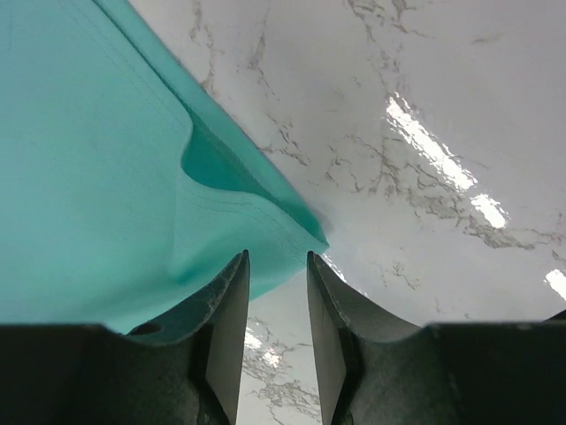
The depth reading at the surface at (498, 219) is seventeen centimetres.
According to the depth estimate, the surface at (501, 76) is fifteen centimetres from the camera.
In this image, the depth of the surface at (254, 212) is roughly nineteen centimetres.
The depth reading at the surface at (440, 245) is eighteen centimetres.
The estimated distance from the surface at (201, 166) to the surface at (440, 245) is thirteen centimetres.
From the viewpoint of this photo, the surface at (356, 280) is twenty centimetres away.
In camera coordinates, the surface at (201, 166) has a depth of nineteen centimetres.
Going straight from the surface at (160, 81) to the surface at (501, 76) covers sixteen centimetres.
